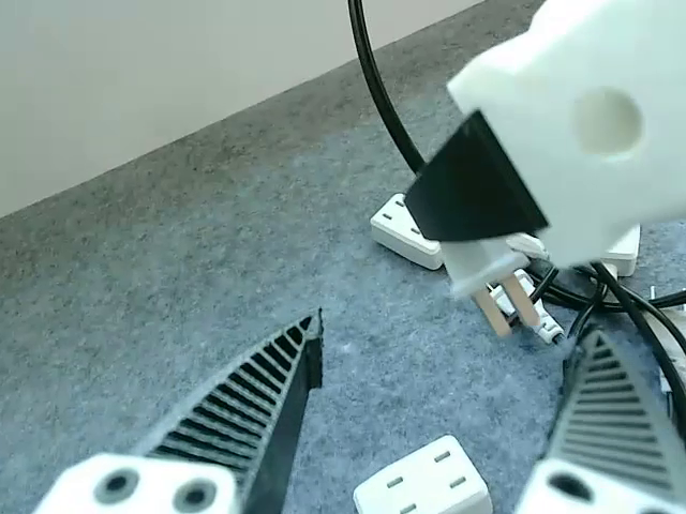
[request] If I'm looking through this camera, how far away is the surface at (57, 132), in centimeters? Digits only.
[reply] 42.6
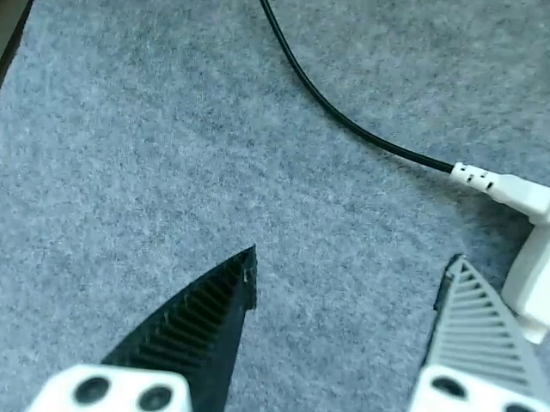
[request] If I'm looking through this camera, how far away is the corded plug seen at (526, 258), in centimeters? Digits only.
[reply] 14.5
